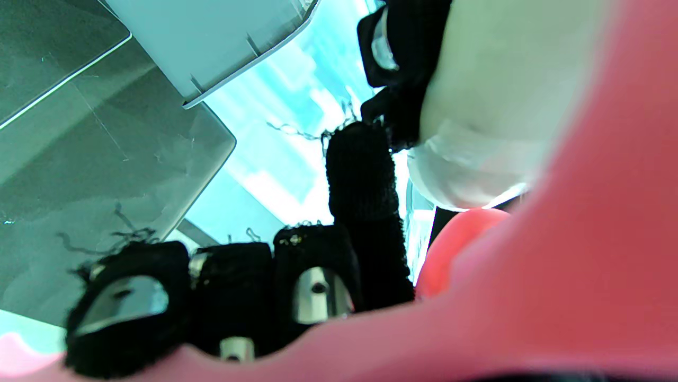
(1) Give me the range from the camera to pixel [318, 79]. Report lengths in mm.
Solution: 694 mm
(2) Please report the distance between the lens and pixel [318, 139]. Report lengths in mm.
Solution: 657 mm
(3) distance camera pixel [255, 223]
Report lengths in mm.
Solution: 529 mm
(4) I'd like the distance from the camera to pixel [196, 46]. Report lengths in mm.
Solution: 303 mm
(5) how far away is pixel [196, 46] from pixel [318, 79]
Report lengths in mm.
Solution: 424 mm
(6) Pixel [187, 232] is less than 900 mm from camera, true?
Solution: yes
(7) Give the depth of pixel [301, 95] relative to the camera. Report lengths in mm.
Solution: 648 mm
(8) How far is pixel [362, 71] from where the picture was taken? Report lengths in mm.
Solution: 811 mm
